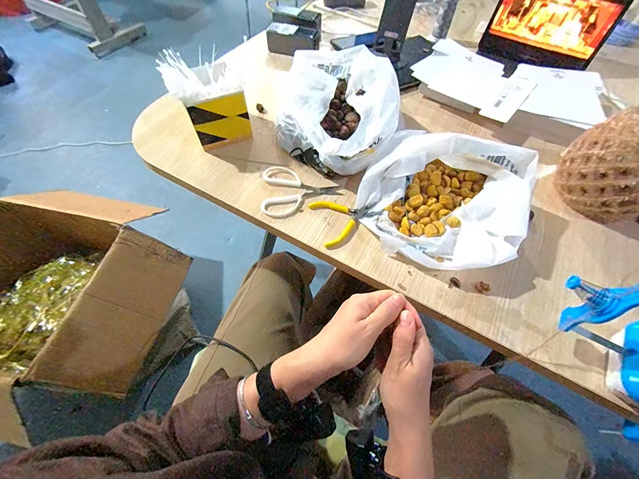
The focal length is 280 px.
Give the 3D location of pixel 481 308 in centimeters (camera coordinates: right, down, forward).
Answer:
(22.8, 9.7, 39.8)

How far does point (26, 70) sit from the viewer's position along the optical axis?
185.5 cm

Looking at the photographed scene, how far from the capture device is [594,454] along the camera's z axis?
1.281ft

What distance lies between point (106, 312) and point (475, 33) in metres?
1.32

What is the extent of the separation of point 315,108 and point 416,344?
42.5 centimetres

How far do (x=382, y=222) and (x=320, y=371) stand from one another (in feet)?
0.83

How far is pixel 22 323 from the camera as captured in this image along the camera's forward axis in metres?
0.86

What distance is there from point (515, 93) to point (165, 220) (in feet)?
4.77

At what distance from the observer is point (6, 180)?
1.44m

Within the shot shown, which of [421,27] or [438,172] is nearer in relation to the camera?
[438,172]

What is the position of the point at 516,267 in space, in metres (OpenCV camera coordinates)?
(0.300, 0.042, 0.430)

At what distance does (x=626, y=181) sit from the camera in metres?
0.41

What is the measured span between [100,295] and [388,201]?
79.3 cm

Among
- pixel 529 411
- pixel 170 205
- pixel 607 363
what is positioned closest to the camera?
pixel 607 363

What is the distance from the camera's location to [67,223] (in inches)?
38.48

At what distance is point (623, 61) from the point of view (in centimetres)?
77.2

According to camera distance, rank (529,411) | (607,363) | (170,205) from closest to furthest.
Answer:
(607,363) < (529,411) < (170,205)

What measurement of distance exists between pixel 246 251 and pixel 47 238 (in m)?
0.69

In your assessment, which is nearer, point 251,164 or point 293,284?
point 251,164

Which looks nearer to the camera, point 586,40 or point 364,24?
point 586,40

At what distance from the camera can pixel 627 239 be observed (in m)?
0.47

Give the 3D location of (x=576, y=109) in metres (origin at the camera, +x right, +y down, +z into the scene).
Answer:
(0.506, -0.257, 0.557)

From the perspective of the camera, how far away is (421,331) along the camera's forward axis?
321mm
